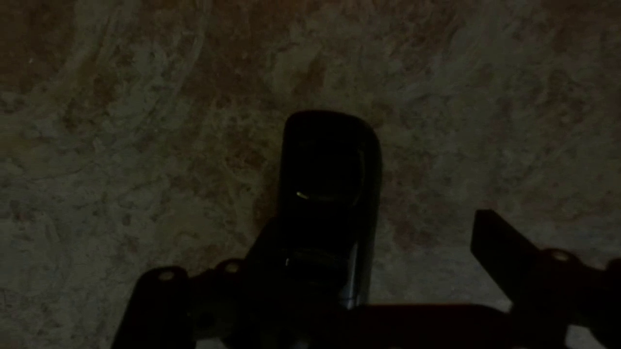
Question: At what distance from the camera does point (114, 294) appear?
Answer: 18.4 cm

Question: Find the distance between point (364, 82) and point (515, 21).
Answer: 7.4 cm

Question: Guess how far point (593, 32) is from the lens.
Answer: 16.3 cm

Question: How far does point (515, 21) lie from the point of view of this shot?
Answer: 16.5 cm

Question: Camera distance of point (364, 82)?
Answer: 17.1 cm

Question: Report the depth value at point (317, 52).
Answer: 17.1 cm

